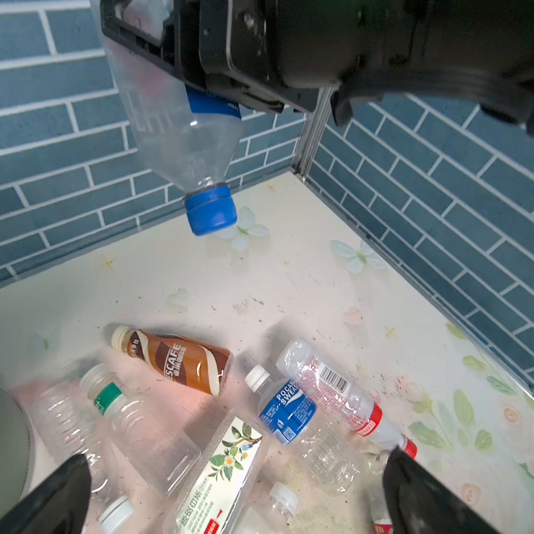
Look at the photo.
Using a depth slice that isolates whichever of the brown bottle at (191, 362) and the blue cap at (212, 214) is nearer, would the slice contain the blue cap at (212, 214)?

yes

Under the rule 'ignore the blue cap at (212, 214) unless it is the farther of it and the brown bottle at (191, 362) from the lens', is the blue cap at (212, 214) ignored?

yes

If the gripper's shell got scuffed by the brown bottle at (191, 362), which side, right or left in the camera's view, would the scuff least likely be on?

right

